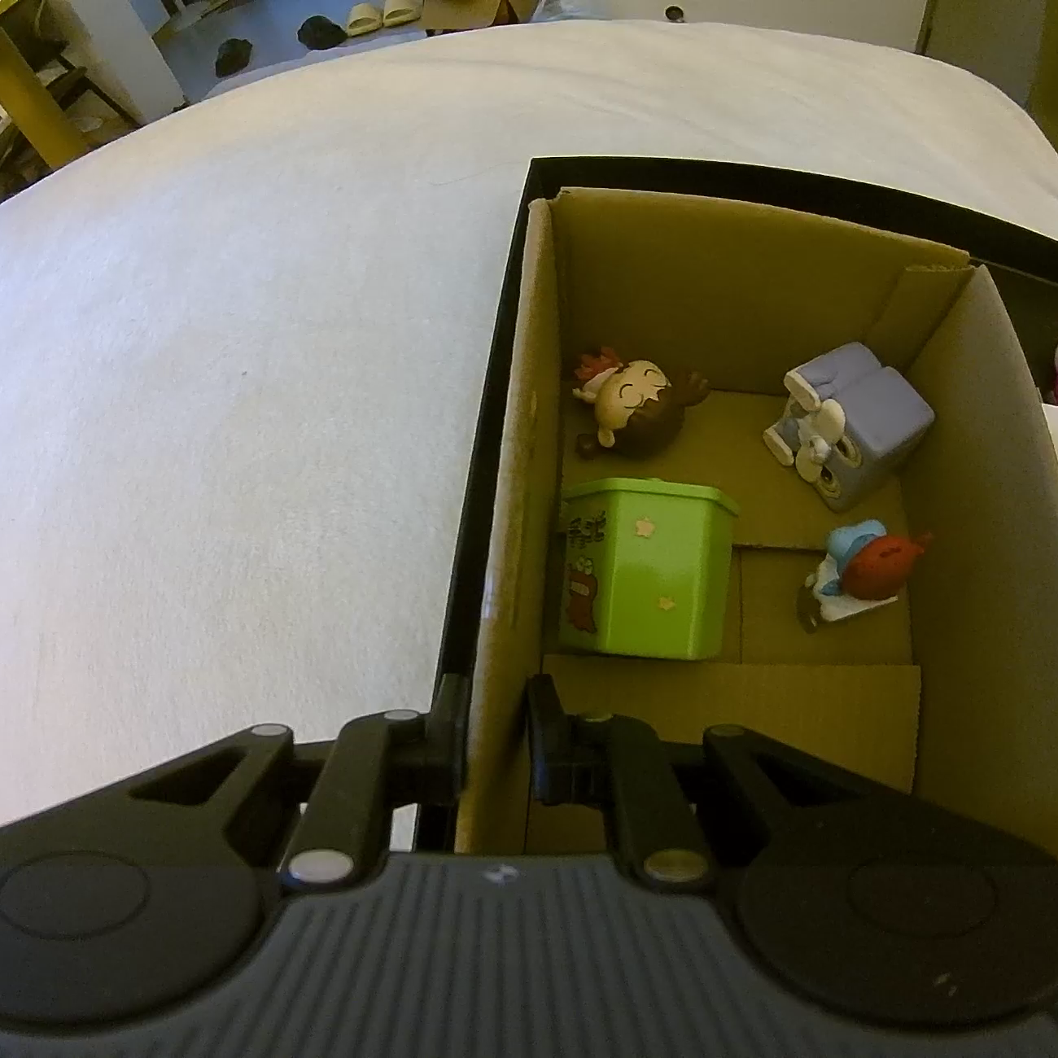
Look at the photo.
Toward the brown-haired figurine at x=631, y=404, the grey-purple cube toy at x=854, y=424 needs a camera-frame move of 0.072 meters left, 0.008 meters up and 0.028 meters forward.
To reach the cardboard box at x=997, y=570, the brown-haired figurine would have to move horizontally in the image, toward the right.
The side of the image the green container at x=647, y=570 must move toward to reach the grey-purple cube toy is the right.
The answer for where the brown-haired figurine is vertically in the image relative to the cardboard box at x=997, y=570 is up.
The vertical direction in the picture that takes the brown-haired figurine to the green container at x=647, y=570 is down.
